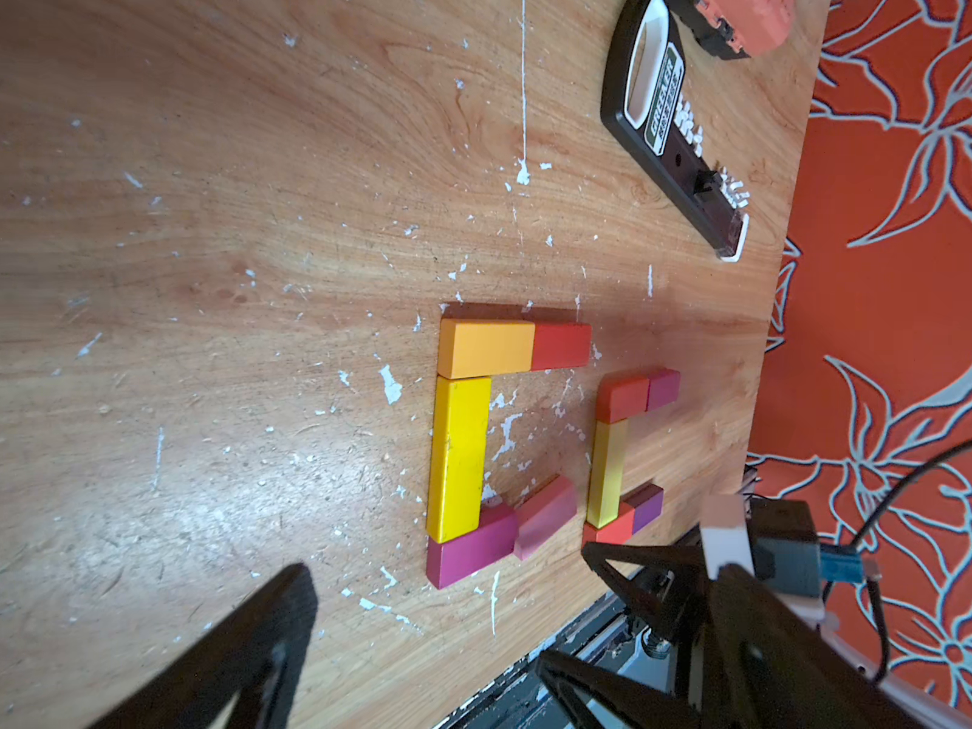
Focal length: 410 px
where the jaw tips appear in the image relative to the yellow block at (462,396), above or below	below
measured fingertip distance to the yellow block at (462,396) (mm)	139
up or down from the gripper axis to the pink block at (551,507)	down
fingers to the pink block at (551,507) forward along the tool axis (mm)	163
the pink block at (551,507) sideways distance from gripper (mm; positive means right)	+30
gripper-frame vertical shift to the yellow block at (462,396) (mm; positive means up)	-35
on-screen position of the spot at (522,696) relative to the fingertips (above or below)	below
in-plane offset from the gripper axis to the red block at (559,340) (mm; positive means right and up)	[+33, -29]
